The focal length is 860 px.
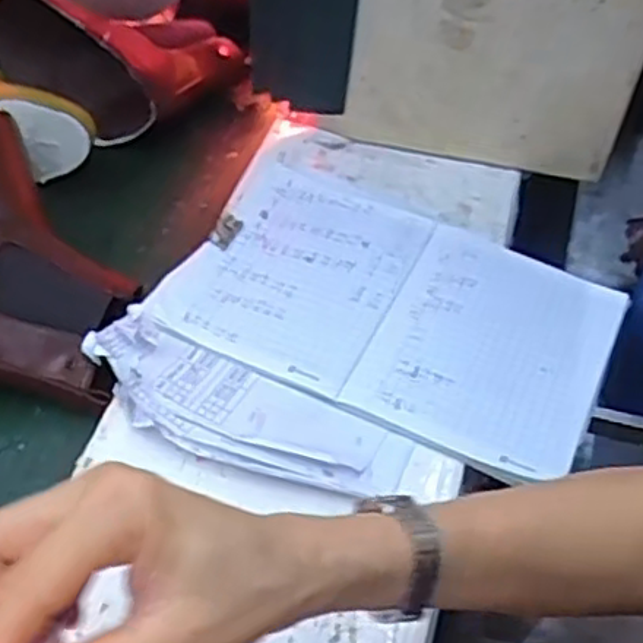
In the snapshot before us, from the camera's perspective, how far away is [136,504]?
28.3 centimetres

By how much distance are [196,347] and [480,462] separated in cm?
21.2

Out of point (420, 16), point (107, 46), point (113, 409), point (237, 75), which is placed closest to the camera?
point (113, 409)

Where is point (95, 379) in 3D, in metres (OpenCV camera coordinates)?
(-0.162, 0.042, 0.596)

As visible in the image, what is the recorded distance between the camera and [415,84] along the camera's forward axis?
0.77 metres

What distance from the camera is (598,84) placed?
72.0 centimetres

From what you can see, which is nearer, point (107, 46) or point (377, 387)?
point (377, 387)

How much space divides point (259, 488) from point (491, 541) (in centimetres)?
21.6

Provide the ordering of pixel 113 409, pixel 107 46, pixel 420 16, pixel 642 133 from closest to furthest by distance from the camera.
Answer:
1. pixel 113 409
2. pixel 420 16
3. pixel 107 46
4. pixel 642 133

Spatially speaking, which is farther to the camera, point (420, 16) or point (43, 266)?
point (420, 16)

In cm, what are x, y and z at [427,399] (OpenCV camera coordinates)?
(7.1, 5.4, 60.0)

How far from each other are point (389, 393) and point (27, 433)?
0.26 meters

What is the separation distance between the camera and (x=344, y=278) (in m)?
0.68

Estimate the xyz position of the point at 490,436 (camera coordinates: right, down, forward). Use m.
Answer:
(0.111, 0.077, 0.589)

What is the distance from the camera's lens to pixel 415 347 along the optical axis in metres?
0.63

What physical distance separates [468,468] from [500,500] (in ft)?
0.64

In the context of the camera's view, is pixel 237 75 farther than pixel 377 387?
Yes

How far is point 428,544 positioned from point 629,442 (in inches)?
12.71

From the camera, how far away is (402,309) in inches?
25.73

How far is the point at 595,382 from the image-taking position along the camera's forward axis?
0.63 metres

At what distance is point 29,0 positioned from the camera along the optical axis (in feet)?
2.64

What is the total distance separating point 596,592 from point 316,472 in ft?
0.65

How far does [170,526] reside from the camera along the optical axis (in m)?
0.29
